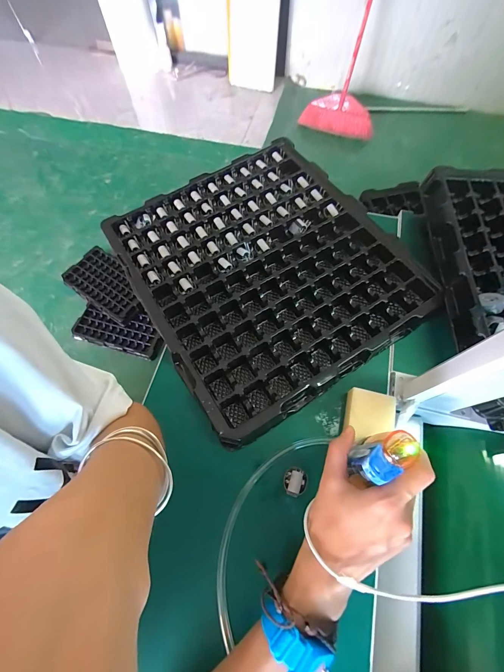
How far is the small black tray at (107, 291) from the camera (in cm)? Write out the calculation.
Endpoints: (78, 261), (143, 311)
Actual span ≈ 34.5 cm
Span in the image = √((143 − 78)² + (311 − 261)²) = 82 px
Focal length ≈ 290 px
Depth = focal length × actual span ÷ span in the image = 290 × 34.5 ÷ 82 = 122.0 cm
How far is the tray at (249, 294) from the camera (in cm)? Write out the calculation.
Endpoints: (177, 374), (396, 237)
Actual span ≈ 37.3 cm
Span in the image = √((396 − 177)² + (374 − 237)²) = 258 px
Depth = focal length × actual span ÷ span in the image = 290 × 37.3 ÷ 258 = 41.9 cm
